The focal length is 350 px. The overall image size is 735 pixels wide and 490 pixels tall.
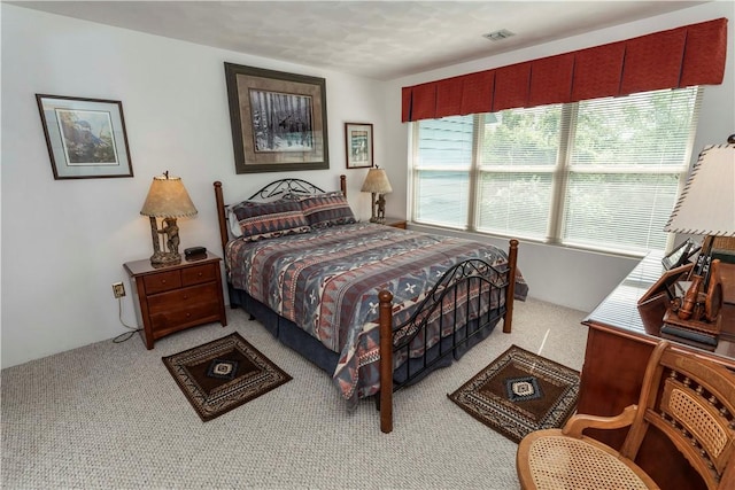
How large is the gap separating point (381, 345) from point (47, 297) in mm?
2575

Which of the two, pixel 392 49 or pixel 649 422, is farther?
pixel 392 49

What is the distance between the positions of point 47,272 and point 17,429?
113 centimetres

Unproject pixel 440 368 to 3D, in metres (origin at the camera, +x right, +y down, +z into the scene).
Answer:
(0.50, 0.86, 2.41)

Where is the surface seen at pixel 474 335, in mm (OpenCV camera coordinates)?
(809, 684, 2625)

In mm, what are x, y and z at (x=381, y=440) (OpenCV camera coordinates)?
(75, 1025, 1828)

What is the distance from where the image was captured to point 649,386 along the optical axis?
112cm

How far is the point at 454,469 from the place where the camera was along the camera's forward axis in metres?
1.65

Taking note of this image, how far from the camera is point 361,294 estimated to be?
6.38 feet

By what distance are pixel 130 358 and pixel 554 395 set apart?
295 cm

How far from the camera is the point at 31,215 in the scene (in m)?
2.45

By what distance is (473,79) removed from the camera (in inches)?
139

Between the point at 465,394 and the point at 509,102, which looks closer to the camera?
the point at 465,394

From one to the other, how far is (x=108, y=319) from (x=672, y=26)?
15.9 ft

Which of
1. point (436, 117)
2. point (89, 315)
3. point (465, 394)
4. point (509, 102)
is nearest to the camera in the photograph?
point (465, 394)

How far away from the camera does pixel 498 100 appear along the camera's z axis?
11.1 feet

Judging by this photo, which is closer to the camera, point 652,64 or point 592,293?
point 652,64

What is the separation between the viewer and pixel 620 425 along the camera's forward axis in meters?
1.17

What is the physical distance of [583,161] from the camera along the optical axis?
3105 millimetres

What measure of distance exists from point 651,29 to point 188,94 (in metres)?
3.68

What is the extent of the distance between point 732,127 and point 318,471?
3.37 metres

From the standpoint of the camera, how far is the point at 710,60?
232 centimetres

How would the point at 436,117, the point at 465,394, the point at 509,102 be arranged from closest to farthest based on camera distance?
the point at 465,394 → the point at 509,102 → the point at 436,117
